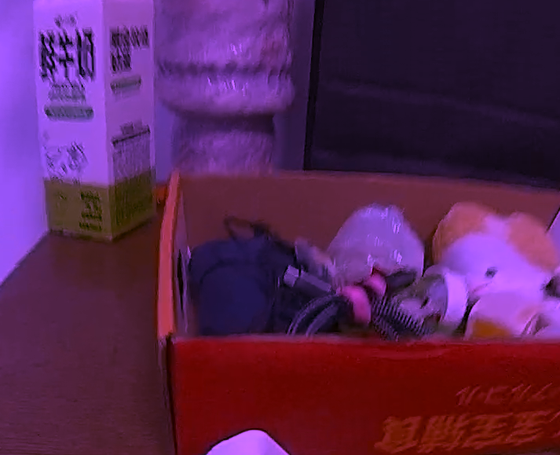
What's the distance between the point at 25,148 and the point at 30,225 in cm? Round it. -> 10 cm
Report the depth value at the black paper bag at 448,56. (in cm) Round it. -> 51 cm
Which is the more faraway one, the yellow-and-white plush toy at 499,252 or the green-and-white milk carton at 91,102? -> the green-and-white milk carton
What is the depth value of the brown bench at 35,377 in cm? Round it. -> 29 cm
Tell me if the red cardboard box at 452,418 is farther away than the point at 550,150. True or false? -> false
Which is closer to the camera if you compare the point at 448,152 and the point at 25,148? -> the point at 448,152
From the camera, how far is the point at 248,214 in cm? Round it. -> 42 cm
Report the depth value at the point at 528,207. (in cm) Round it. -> 45 cm
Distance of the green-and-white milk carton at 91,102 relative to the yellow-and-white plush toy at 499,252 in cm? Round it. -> 31 cm
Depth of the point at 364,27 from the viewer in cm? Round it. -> 50 cm
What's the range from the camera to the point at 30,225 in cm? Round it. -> 68 cm
